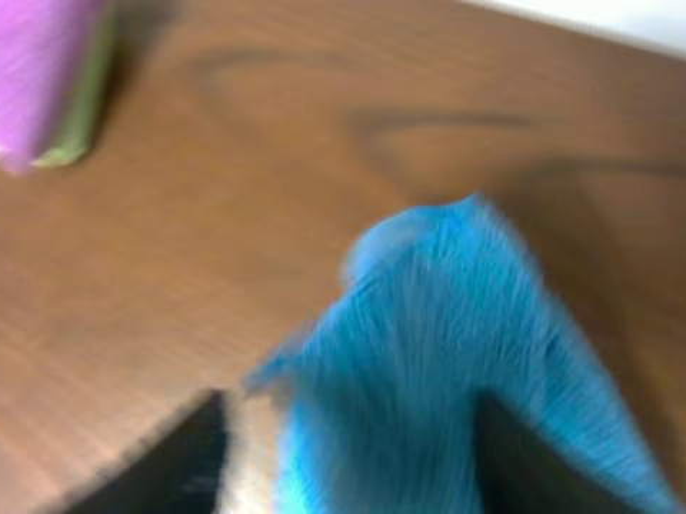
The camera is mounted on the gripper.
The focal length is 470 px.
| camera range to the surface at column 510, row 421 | 76 mm |
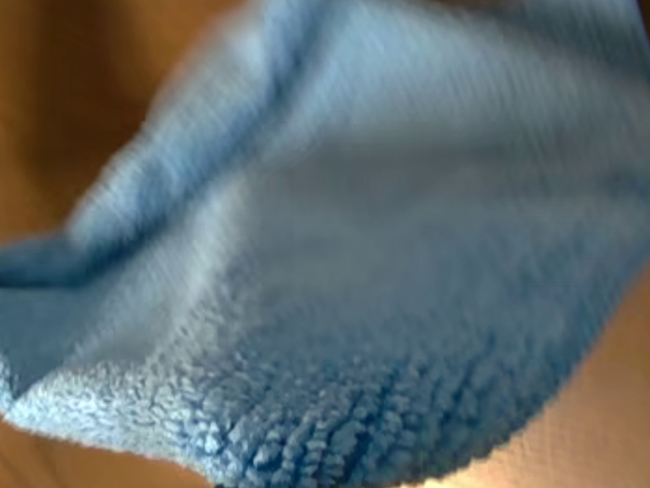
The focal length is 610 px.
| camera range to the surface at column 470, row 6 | 253 mm |
